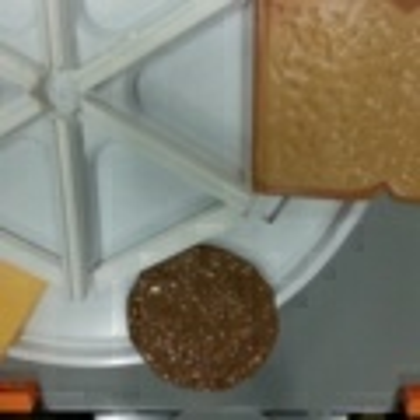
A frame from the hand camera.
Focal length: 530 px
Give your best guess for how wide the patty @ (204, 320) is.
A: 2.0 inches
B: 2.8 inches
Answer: B: 2.8 inches
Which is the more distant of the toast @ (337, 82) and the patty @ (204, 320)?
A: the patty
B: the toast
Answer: A: the patty
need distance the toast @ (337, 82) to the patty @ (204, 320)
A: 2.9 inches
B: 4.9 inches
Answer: B: 4.9 inches
